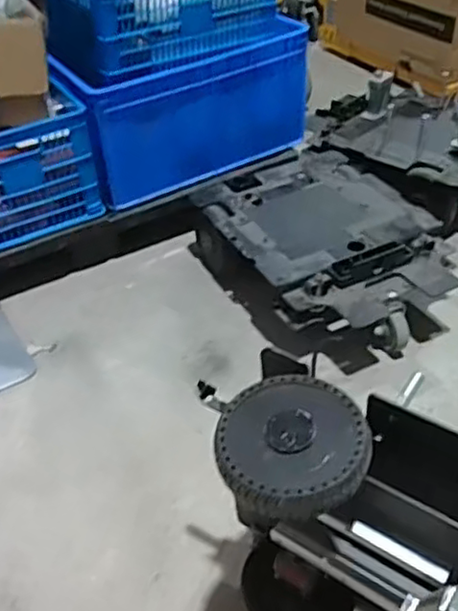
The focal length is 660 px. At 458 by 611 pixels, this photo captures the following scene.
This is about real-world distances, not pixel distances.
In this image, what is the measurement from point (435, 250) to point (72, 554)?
926 mm

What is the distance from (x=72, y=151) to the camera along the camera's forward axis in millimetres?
1479

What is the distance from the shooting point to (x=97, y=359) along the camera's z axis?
1.443 meters

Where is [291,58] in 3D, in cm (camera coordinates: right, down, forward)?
(15.4, -61.4, 165.8)

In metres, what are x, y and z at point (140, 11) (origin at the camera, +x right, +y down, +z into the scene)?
(-0.190, -0.630, 1.430)

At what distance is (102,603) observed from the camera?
0.972 metres

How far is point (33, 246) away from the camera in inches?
61.75

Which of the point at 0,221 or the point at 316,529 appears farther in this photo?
the point at 0,221

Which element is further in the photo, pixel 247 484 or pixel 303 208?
pixel 303 208

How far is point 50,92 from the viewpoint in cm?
152.6

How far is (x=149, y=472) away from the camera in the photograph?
117.1 cm

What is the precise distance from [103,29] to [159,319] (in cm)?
63.7

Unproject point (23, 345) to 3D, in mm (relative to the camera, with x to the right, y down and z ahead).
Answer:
(-457, 90, 1465)

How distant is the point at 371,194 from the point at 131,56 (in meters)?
0.621

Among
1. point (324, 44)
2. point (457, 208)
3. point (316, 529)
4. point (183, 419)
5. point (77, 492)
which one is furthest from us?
point (324, 44)

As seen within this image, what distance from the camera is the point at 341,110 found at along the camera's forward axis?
1941 millimetres

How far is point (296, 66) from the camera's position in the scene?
66.10 inches

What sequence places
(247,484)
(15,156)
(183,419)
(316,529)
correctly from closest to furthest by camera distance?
1. (247,484)
2. (316,529)
3. (183,419)
4. (15,156)

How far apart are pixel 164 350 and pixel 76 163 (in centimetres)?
46.8

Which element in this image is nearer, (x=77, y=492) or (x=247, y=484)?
(x=247, y=484)

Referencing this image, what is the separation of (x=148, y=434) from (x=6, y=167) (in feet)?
2.180

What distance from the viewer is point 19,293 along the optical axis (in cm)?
162.7

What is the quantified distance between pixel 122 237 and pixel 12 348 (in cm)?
40.6
